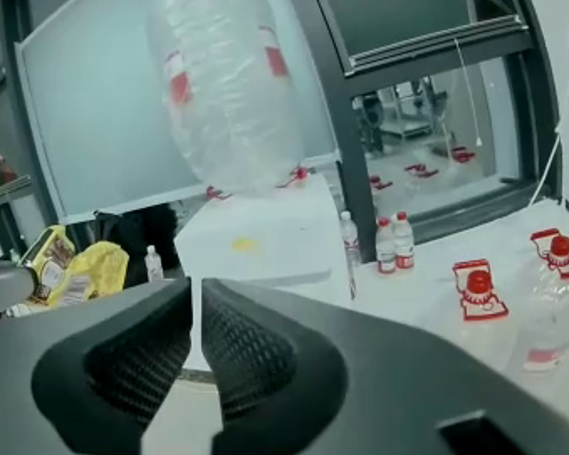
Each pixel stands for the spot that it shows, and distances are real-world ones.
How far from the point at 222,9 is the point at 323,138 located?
0.74 metres

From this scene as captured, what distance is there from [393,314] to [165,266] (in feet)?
3.70

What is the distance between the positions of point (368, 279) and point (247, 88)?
0.87 metres

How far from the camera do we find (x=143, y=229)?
1226 mm

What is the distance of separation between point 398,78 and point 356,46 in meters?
0.20

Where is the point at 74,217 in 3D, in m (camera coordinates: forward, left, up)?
(1.237, 1.269, -0.018)

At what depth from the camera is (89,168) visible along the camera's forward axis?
1.10 m

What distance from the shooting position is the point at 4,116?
3.184 ft

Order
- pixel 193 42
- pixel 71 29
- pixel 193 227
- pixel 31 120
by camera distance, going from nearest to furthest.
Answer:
pixel 193 42, pixel 193 227, pixel 71 29, pixel 31 120

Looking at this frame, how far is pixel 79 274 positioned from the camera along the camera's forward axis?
166mm

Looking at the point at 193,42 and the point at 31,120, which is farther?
the point at 31,120

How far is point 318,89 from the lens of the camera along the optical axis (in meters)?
0.93

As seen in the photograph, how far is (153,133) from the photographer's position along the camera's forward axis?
3.324 ft

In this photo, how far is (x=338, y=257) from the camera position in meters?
0.48

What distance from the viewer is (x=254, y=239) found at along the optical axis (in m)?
0.46

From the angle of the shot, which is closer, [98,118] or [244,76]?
[244,76]

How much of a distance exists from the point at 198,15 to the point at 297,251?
0.45 metres

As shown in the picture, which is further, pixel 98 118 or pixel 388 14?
pixel 98 118

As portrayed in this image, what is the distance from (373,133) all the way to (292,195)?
0.88 meters

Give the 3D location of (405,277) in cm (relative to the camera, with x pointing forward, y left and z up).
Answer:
(98.6, -44.4, -19.5)

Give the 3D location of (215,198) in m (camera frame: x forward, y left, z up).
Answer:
(0.587, 0.159, 0.064)

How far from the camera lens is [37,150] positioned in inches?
40.91

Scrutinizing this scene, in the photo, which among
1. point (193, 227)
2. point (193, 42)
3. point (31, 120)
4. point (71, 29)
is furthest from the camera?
point (31, 120)
